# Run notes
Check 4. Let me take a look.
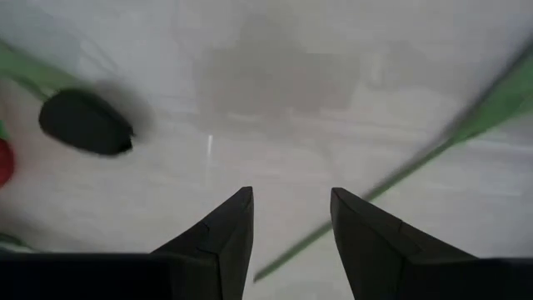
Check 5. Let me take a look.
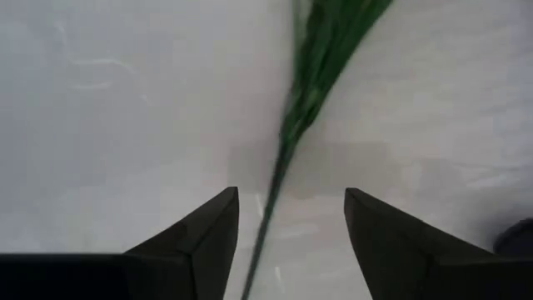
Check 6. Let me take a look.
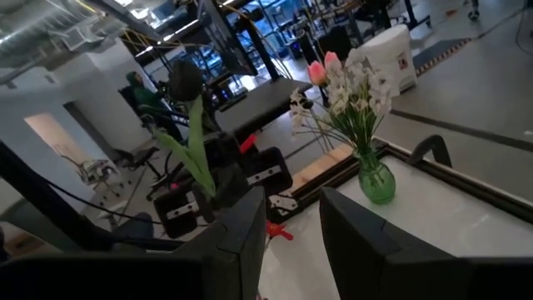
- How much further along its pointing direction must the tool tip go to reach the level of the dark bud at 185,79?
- 22.2 cm.
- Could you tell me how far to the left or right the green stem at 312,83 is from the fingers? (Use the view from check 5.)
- Right: 1.6 cm.
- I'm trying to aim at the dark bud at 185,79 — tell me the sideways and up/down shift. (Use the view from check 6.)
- Left: 10.6 cm; up: 2.4 cm.
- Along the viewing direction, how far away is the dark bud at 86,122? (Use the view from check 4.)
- 14.4 cm.
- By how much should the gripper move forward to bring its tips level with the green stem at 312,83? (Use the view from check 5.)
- 7.3 cm.
